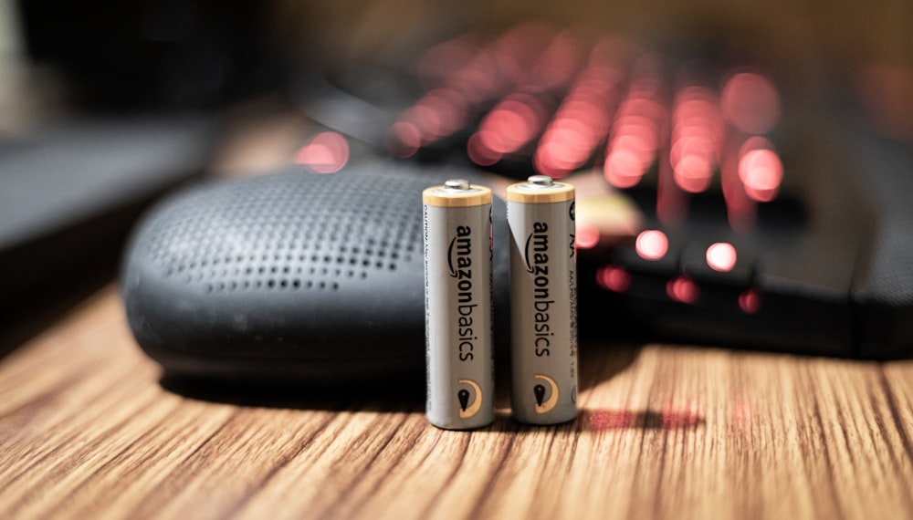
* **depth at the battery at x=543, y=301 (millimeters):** 284
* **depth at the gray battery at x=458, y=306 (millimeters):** 280
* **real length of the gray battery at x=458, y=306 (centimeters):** 5.0
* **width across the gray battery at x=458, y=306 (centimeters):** 1.3
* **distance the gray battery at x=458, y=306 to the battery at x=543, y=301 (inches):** 0.7
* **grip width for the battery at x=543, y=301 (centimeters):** 1.3
